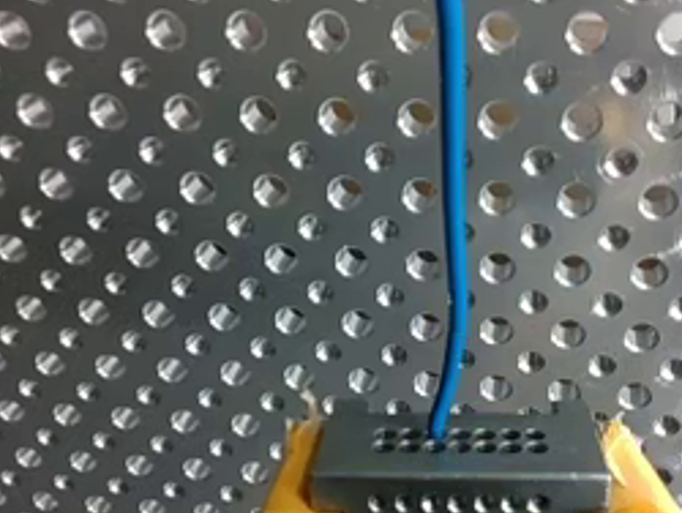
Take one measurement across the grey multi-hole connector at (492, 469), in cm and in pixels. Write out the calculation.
True size ≈ 4.0 cm
Edges: (315, 469), (606, 469)
Apparent size = 606 - 315 = 291 px
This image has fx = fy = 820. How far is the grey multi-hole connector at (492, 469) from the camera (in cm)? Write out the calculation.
Depth = focal length * true size / apparent size = 820 * 4.0 / 291 = 11.3 cm
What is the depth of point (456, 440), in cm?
12.0
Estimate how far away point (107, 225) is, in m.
0.232
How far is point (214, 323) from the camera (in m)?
0.243
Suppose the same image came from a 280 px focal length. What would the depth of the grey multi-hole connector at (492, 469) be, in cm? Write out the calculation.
Depth = focal length * true size / apparent size = 280 * 4.0 / 291 = 3.8 cm
